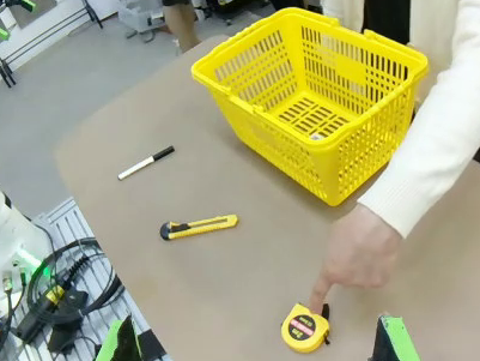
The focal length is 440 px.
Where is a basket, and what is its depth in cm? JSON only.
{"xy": [316, 94], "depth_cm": 89.9}
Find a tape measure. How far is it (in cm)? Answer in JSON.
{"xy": [305, 328], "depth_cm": 57.4}
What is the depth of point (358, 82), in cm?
76.9
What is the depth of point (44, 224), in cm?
109.4
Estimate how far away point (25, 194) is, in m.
2.443
